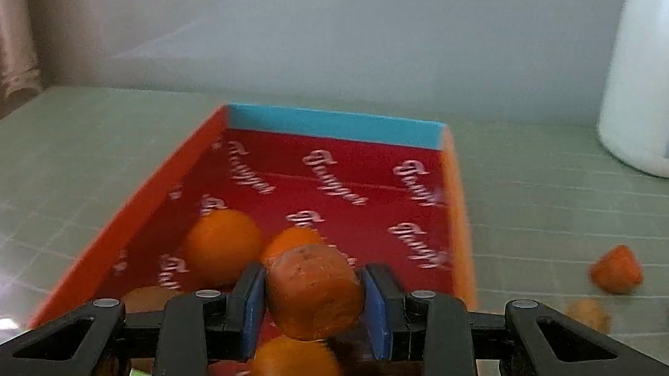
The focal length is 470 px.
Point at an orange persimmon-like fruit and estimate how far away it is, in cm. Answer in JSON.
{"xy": [313, 290], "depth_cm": 12.2}
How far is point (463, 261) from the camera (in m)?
0.198
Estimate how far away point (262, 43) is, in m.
0.538
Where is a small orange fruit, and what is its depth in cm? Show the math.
Location: (223, 242)
Edge pixels: (193, 273), (250, 217)
Span in the image = sqrt((250 - 193)^2 + (273 - 217)^2) = 80 px
True span: about 4.4 cm
Distance from the camera = focal length * true span / span in the image = 470 * 4.4 / 80 = 25.9 cm
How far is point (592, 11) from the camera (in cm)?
43.6
